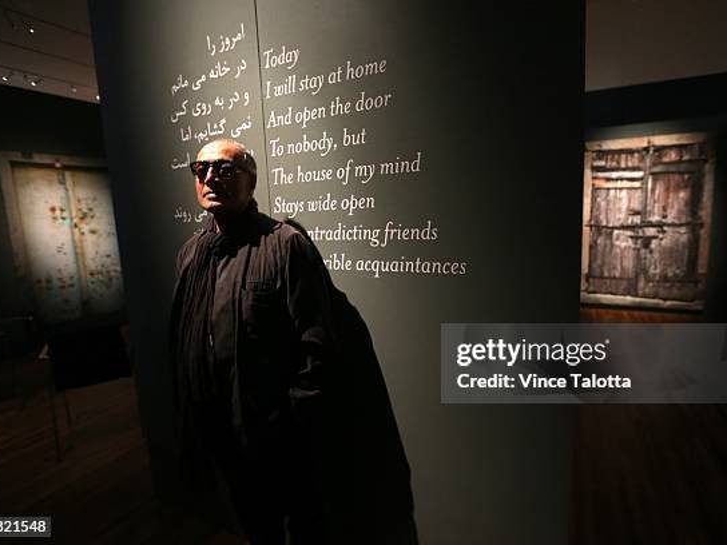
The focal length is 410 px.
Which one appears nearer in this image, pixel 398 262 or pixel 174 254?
pixel 398 262

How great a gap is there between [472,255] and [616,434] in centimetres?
241

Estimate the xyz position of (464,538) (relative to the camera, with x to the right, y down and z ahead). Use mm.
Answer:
(406, 1071, 1629)

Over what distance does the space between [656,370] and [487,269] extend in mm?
3544

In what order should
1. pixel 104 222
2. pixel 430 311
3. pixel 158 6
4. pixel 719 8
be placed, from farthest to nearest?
pixel 104 222
pixel 719 8
pixel 158 6
pixel 430 311

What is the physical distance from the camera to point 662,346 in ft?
14.7

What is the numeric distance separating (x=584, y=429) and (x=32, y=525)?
359cm

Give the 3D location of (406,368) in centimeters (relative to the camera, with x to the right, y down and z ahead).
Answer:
(17, 38, 163)

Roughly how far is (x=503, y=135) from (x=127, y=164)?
1967 millimetres

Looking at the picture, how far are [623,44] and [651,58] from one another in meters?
0.63

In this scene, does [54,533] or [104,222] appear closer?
[54,533]

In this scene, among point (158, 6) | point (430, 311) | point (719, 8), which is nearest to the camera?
point (430, 311)

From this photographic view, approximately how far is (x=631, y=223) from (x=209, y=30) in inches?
246

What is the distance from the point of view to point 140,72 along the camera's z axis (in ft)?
6.82

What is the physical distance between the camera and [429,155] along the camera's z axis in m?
1.43

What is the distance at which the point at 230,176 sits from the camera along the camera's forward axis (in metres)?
1.37

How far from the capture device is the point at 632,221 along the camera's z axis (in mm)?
5960

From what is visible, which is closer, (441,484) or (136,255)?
(441,484)

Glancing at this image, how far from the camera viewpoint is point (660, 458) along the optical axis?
260 centimetres

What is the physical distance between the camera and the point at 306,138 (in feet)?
5.37

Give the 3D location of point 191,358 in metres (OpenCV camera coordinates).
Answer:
(-0.65, 0.33, 1.54)

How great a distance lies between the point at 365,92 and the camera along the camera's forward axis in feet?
4.91

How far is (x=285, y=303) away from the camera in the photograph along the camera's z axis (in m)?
1.43
